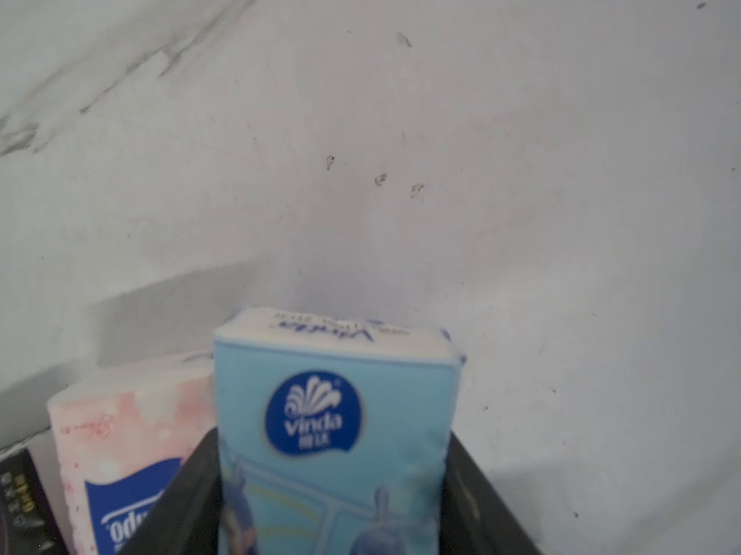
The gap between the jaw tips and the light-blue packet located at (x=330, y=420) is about 1.1 inches.
